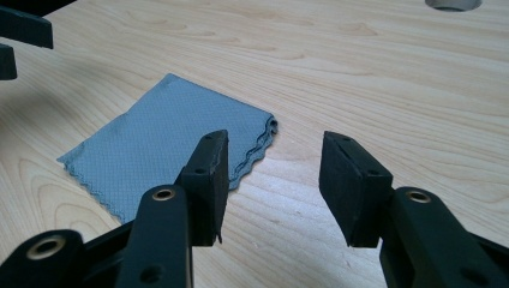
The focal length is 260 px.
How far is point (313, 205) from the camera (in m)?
0.151
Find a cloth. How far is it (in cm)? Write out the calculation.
Pixel: (131, 159)
Opposite edges: (105, 205), (239, 102)
Size in pixels = √((239 - 105)² + (205 - 102)²) = 169 px
True size ≈ 12.0 cm
Depth = focal length · true size / size in pixels = 260 · 12.0 / 169 = 18.5 cm
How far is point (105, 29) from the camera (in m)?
0.364
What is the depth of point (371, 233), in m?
0.074
